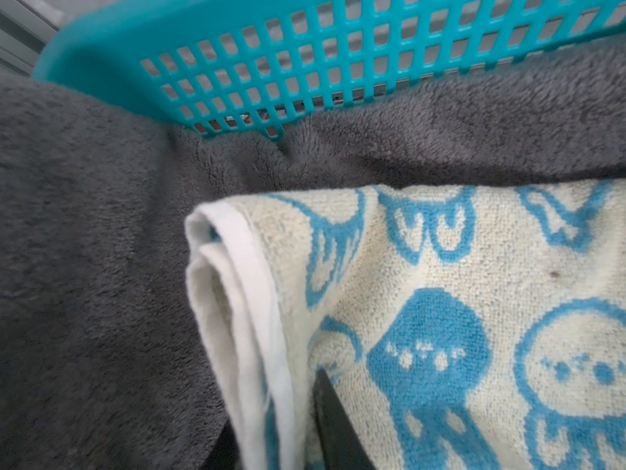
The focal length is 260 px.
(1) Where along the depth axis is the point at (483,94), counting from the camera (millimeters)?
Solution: 115
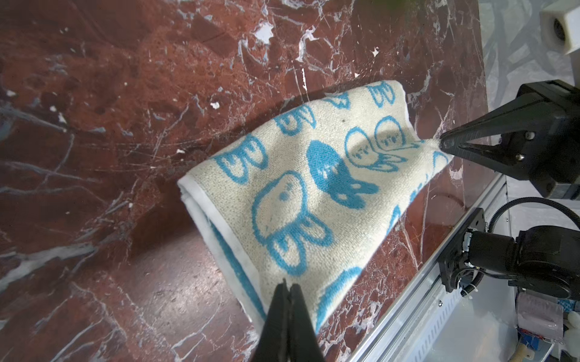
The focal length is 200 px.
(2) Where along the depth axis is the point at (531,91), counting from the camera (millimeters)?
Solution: 200
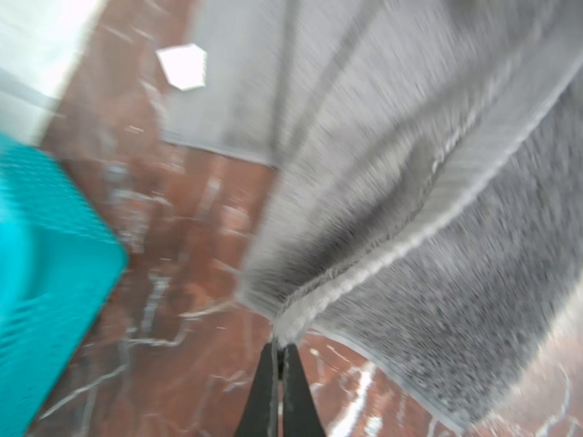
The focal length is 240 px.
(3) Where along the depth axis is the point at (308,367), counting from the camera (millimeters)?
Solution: 191
